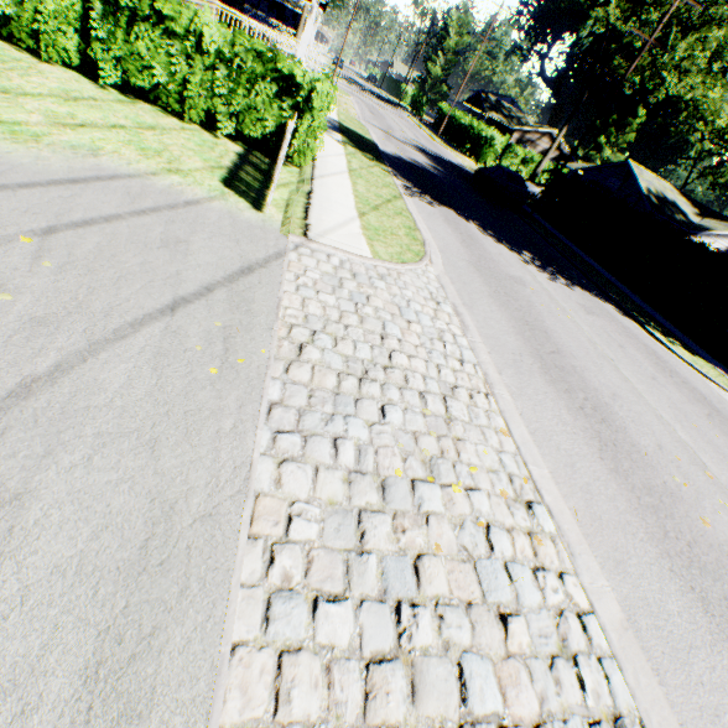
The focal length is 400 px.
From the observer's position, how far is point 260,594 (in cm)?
268

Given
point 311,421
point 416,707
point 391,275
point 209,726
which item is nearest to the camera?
point 209,726

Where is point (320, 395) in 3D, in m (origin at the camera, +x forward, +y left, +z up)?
(4.32, 0.48, -0.34)

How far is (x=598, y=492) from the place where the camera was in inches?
204

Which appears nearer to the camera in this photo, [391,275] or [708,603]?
[708,603]

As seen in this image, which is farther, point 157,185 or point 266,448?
point 157,185

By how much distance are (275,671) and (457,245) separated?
11.2m

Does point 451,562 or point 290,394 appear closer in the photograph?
point 451,562

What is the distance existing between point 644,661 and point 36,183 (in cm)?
847

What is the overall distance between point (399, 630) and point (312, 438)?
1.69 m

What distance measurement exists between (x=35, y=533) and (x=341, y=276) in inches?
205

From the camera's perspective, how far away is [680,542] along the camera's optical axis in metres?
5.11

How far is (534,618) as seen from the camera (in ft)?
11.0

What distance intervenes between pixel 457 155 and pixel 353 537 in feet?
129

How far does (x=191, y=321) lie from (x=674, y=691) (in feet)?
18.6

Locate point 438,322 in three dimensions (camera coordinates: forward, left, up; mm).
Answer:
(6952, -1320, 741)

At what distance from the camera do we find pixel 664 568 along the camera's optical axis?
4594 mm

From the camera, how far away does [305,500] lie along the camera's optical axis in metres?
3.32

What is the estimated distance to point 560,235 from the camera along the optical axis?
2244cm

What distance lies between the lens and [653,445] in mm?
6931

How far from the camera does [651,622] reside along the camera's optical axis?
3917 mm

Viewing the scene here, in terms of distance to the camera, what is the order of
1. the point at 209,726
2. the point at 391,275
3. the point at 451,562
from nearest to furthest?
the point at 209,726, the point at 451,562, the point at 391,275

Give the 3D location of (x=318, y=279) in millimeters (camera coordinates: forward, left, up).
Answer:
(6329, 725, 1374)
